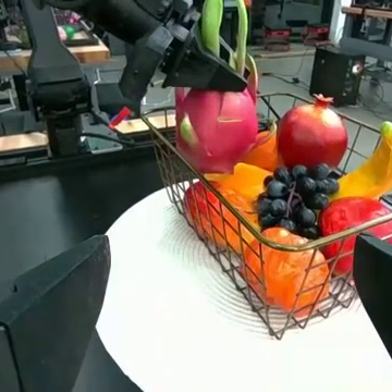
How far must the end effector move forward until its tips are level with the pink dragon fruit at 216,124? (Unit: cm) 23.3
Still short of the banana at 384,164 after the jaws advance 41 cm straight ahead? no
Please report the left/right offset of the banana at 384,164 from the gripper. (Unit: cm) right 15.6
